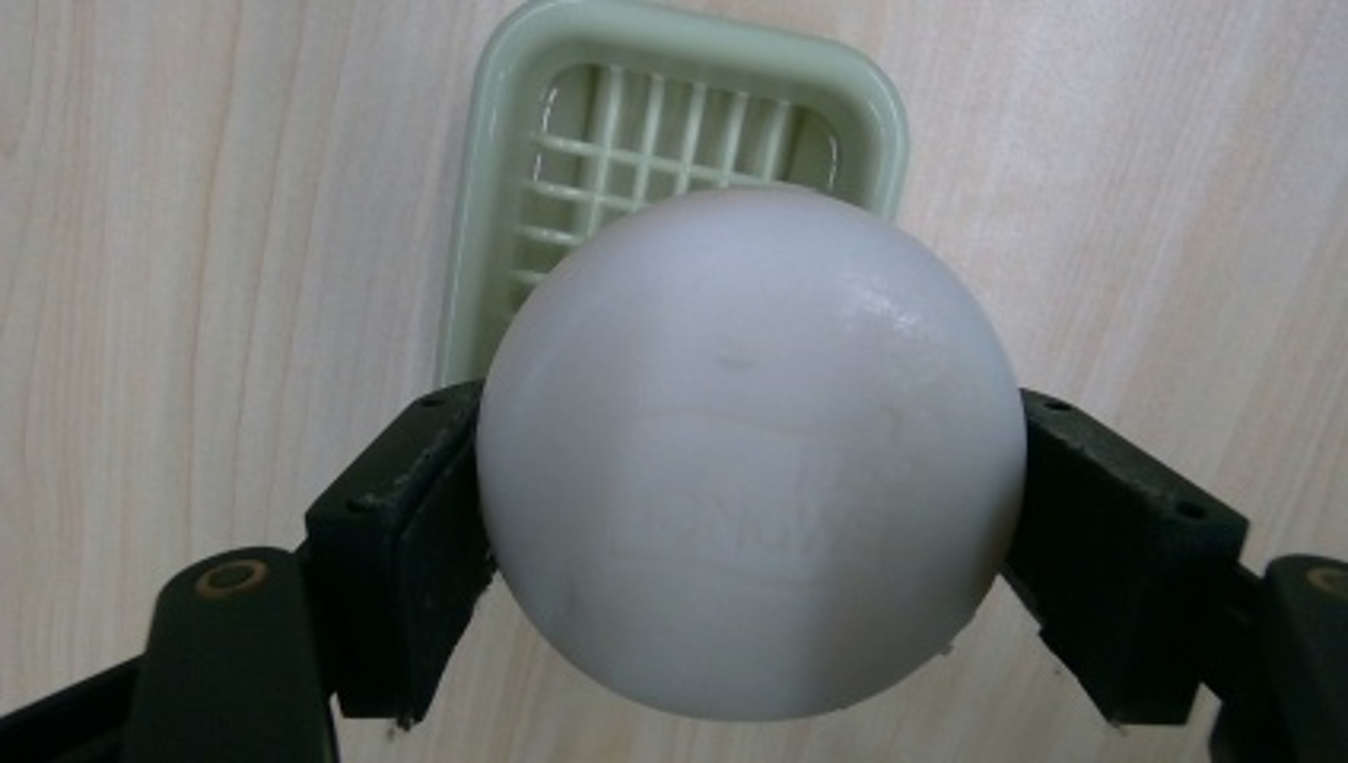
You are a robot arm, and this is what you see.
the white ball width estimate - 6.1 centimeters
